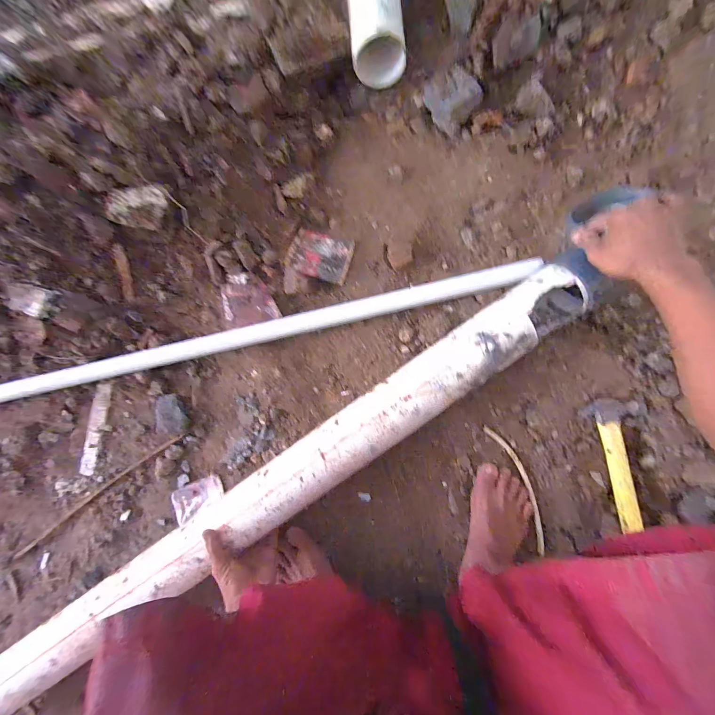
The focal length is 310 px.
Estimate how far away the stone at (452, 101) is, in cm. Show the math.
Edges: (432, 122), (476, 79)
Actual span ≈ 11.4 cm
Apparent span = √((476 − 432)² + (122 − 79)²) = 62 px
Distance from the camera = focal length × actual span ÷ apparent span = 310 × 11.4 ÷ 62 = 57.0 cm
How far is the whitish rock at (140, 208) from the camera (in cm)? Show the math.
Edges: (103, 207), (168, 207)
Actual span ≈ 11.3 cm
Apparent span = 168 − 103 = 65 px
Distance from the camera = focal length × actual span ÷ apparent span = 310 × 11.3 ÷ 65 = 53.9 cm
